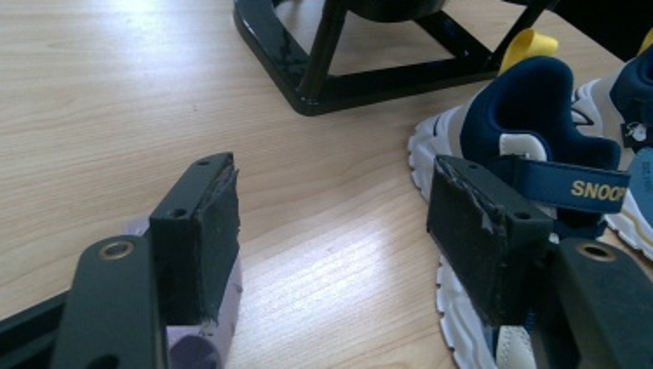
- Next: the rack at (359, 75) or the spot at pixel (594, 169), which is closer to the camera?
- The spot at pixel (594, 169).
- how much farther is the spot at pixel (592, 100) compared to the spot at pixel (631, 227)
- 6.3 centimetres.
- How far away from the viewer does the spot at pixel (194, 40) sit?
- 31.5 centimetres.
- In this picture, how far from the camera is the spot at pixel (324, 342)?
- 19.3 centimetres.
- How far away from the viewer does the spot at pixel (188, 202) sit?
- 7.9 centimetres.
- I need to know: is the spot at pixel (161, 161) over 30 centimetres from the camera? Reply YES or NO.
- NO.
